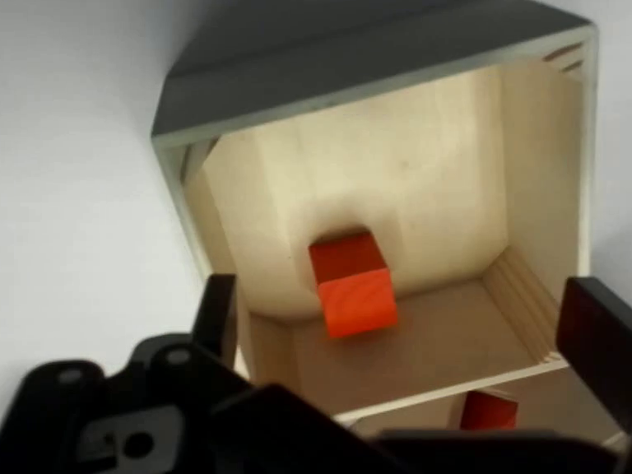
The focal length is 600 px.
Find the distance between the surface at (430, 129) and the camera.
25.0 centimetres.

What's the camera's distance to the surface at (415, 230)?
27.4 centimetres.

Along the viewing direction, how far away is the orange block @ (356, 287)?
25.1 centimetres.

What's the depth of the surface at (536, 265) in this frame?
26.0 centimetres.

Is the surface at (395, 368) less than 14 centimetres out from the lens? True or false?
False.

